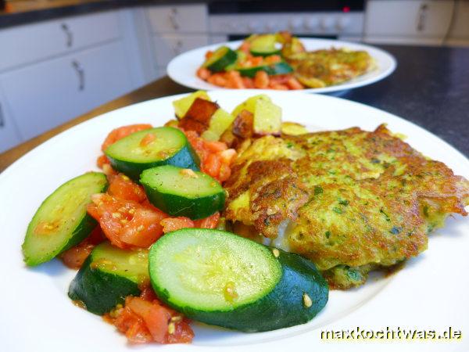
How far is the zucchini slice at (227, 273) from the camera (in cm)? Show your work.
Opposite edges: (148, 253), (321, 311)
True size ~ 7.8 cm
Size in pixels = sqrt((321 - 148)**2 + (311 - 253)**2) = 182 px
Focal length ~ 350 px
Distance = focal length * true size / size in pixels = 350 * 7.8 / 182 = 15.0 cm
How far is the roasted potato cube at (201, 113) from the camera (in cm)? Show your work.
Opposite edges: (207, 99), (188, 130)
True size ~ 2.8 cm
Size in pixels = sqrt((207 - 188)**2 + (130 - 99)**2) = 36 px
Distance = focal length * true size / size in pixels = 350 * 2.8 / 36 = 27.2 cm
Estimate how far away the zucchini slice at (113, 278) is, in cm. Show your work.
Opposite edges: (72, 280), (149, 280)
True size ~ 3.5 cm
Size in pixels = 149 - 72 = 77 px
Distance = focal length * true size / size in pixels = 350 * 3.5 / 77 = 15.9 cm
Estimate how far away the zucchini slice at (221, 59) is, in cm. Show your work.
Opposite edges: (206, 68), (233, 49)
True size ~ 4.2 cm
Size in pixels = sqrt((233 - 206)**2 + (68 - 49)**2) = 33 px
Distance = focal length * true size / size in pixels = 350 * 4.2 / 33 = 44.5 cm
